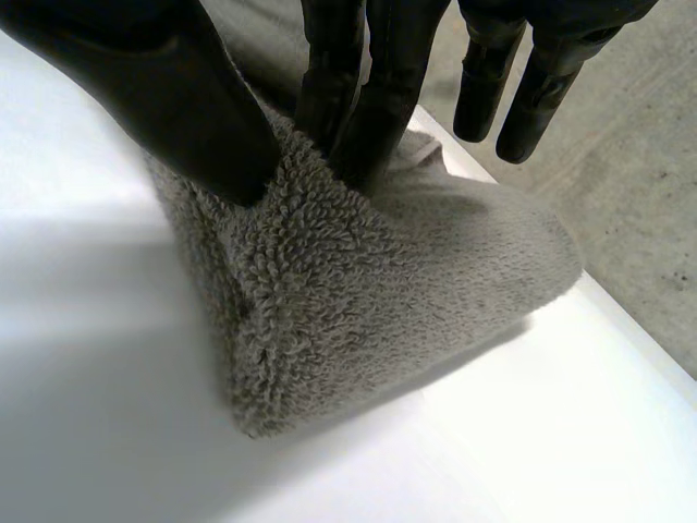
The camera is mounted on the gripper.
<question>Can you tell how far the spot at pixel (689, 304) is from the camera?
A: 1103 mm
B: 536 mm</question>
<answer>B</answer>
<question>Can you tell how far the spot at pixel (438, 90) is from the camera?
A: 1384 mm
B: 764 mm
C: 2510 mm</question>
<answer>B</answer>
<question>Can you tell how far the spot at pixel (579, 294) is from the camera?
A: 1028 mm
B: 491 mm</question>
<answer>B</answer>
